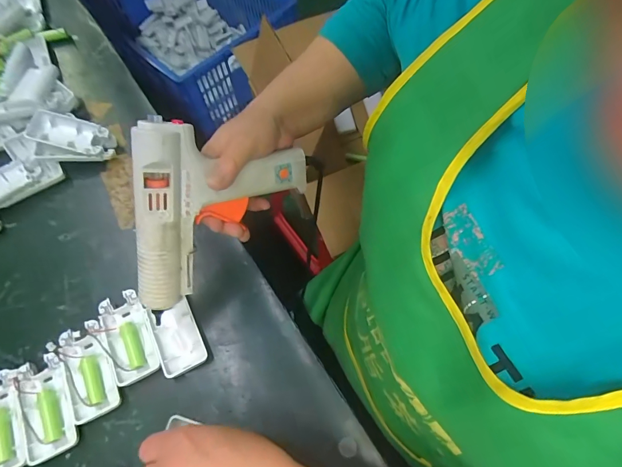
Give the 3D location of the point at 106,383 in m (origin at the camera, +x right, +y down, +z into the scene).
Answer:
(-0.207, 0.152, 0.373)

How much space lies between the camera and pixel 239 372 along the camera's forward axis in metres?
0.38

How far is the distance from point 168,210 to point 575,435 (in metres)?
0.32

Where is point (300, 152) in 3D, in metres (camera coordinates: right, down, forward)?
(-0.010, -0.084, 0.383)

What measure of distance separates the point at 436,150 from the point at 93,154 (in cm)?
45.7

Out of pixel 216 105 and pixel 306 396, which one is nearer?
pixel 306 396

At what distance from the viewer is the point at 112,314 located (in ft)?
1.34

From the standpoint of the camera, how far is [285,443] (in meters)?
0.36

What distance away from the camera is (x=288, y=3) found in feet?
3.80

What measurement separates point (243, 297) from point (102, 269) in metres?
0.18

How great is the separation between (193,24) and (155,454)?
1760mm

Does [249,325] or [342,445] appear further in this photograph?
[249,325]

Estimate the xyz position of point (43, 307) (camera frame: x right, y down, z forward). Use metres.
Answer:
(-0.306, 0.085, 0.422)

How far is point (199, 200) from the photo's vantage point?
1.131ft

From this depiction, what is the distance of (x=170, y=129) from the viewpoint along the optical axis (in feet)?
1.01

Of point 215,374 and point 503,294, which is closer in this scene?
point 503,294

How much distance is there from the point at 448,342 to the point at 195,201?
24.4 cm

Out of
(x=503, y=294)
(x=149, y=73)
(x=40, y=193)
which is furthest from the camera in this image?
(x=149, y=73)

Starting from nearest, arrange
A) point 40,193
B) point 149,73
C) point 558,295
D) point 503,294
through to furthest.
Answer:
point 558,295 < point 503,294 < point 40,193 < point 149,73

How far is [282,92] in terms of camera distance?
0.37 m

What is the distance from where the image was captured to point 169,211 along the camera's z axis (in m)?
0.33

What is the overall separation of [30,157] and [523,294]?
1.923ft

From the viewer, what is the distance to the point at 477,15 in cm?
21.6
